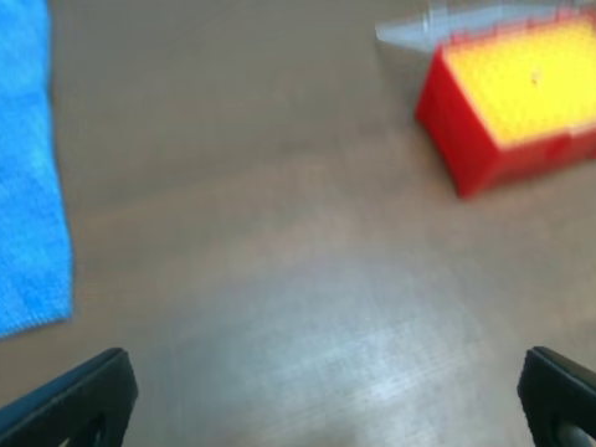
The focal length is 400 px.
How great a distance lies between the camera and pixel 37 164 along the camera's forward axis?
0.902 feet

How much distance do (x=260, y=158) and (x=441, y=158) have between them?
0.424 ft

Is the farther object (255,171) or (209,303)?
(255,171)

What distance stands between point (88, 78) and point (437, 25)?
284mm

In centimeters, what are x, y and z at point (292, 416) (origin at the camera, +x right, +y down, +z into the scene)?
(-0.3, 10.4, 21.6)

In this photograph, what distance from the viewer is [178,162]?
28.1 cm

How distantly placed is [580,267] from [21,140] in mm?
383

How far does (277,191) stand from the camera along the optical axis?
27.2 cm

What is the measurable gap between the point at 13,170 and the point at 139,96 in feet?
0.320

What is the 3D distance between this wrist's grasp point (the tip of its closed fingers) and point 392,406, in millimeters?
146

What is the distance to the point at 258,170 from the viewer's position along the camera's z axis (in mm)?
279

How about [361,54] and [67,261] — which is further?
[361,54]

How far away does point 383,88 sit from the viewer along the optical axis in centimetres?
31.1

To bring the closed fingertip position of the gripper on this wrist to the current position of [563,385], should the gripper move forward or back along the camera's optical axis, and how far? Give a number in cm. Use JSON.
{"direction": "back", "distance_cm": 2.2}

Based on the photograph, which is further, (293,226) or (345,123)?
(345,123)

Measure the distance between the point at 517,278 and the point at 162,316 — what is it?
8.61 inches

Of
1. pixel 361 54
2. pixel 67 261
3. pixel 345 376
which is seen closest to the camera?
pixel 345 376

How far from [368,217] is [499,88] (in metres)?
0.114

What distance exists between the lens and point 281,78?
1.029 feet

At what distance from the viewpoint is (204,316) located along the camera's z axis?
0.237 m

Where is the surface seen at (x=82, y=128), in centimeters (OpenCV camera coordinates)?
(-15.2, -6.7, 29.1)

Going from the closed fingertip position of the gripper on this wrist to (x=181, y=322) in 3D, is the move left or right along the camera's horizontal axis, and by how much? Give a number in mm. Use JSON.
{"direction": "left", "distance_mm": 71}

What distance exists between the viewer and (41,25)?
1.068 feet

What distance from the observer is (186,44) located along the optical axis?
32.7cm

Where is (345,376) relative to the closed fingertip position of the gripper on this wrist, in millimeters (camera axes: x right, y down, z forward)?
(22, 50, 128)

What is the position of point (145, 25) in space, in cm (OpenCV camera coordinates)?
(-12.4, -16.2, 33.4)

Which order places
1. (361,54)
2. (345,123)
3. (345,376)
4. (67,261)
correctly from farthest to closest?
(361,54) > (345,123) > (67,261) > (345,376)
